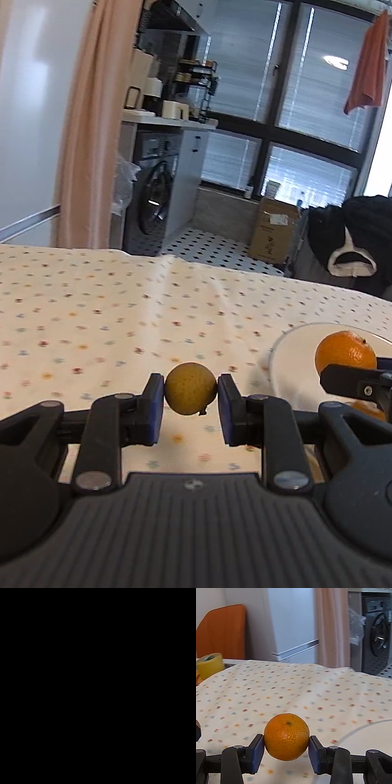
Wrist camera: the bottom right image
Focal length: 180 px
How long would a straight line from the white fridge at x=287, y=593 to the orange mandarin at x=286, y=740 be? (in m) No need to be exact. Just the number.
0.93
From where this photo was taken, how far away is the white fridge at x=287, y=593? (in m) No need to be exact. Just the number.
0.89
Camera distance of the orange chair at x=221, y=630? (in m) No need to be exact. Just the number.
1.08
